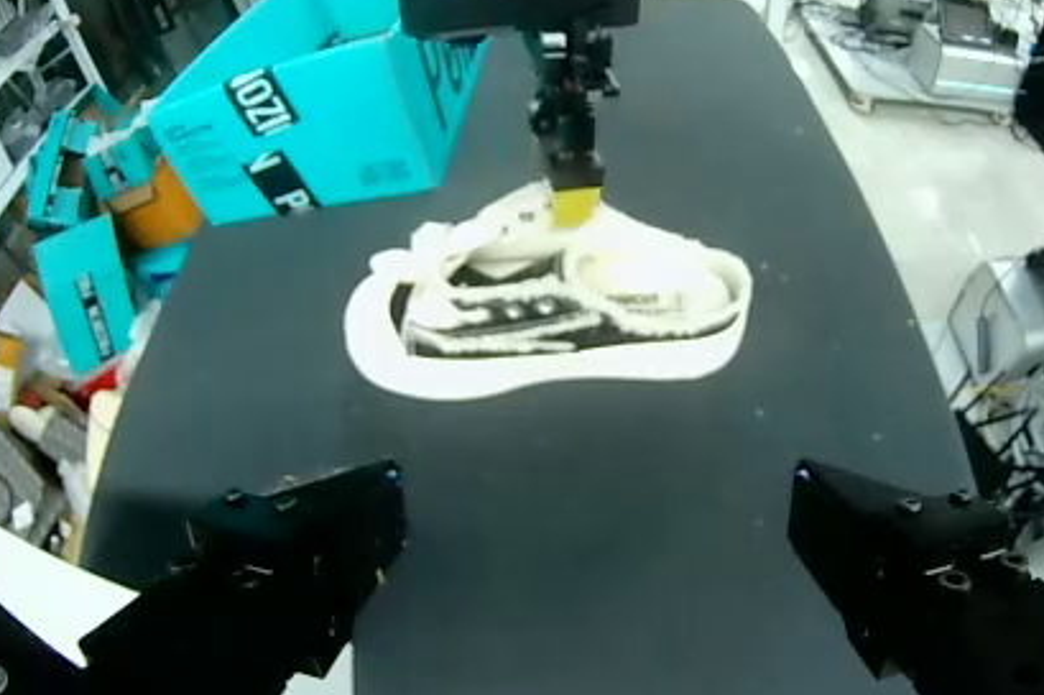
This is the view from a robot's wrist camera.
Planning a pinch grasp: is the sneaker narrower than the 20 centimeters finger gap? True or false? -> true
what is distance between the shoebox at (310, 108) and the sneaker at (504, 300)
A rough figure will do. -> 25 centimeters
